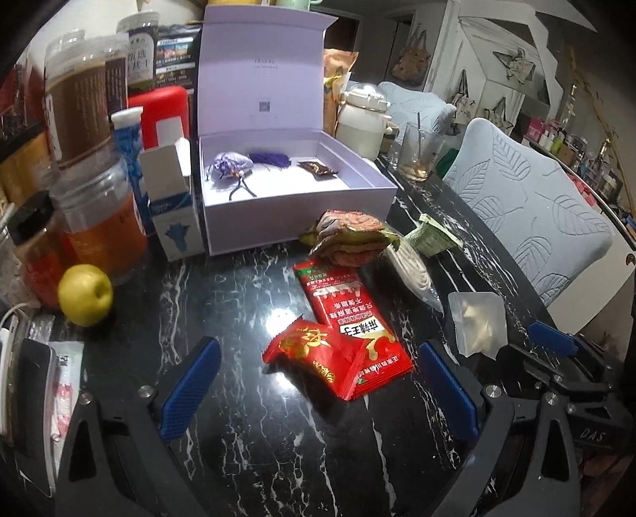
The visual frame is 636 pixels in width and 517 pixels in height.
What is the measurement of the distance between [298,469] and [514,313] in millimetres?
314

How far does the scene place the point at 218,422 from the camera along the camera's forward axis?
13.1cm

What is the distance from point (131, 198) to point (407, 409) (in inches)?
11.52

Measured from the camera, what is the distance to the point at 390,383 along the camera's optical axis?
171 mm

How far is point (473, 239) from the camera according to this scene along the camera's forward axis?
34.6 cm

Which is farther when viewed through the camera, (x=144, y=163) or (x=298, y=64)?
(x=298, y=64)

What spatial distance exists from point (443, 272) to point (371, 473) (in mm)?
236

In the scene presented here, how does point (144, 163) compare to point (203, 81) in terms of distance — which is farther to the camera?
point (203, 81)

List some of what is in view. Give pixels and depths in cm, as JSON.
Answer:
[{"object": "table", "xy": [247, 438], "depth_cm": 12.8}]

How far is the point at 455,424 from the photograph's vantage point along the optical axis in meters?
0.06

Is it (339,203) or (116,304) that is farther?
(339,203)

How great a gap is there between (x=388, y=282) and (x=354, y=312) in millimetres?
67

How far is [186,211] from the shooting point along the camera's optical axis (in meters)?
0.19

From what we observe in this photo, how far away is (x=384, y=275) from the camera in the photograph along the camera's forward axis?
0.25 metres

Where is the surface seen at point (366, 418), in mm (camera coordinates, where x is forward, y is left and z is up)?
(150, -36, -108)

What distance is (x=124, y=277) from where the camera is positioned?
18.2 cm

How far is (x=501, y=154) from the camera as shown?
0.40m

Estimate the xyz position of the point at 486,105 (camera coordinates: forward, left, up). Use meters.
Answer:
(1.529, -1.646, 1.586)
